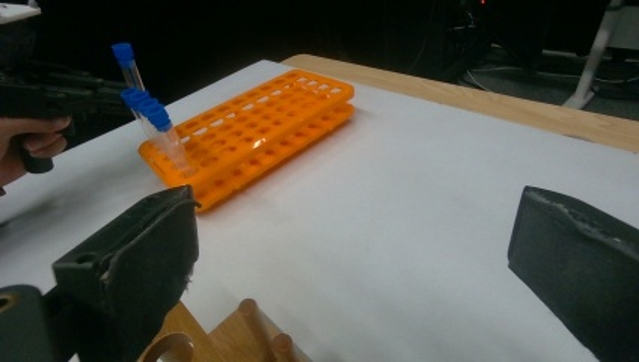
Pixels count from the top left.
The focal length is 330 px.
The held tube at column 128, row 68 appears at a camera distance of 32 cm.
The orange rack at column 258, row 127 appears at a camera distance of 37 cm.
Of the pair the wooden tube rack at column 228, row 334 and the surface at column 380, row 183, the one farther out is the surface at column 380, row 183.
In camera coordinates, the surface at column 250, row 337 has a depth of 22 cm.
The wooden tube rack at column 228, row 334 and the held tube at column 128, row 68 are 26 cm apart.
Seen from the camera, the surface at column 537, row 122 lies at a depth of 40 cm.
Looking through the camera, the surface at column 241, row 287 is about 27 cm away.
Looking through the camera, the surface at column 591, row 282 is about 7 cm away.
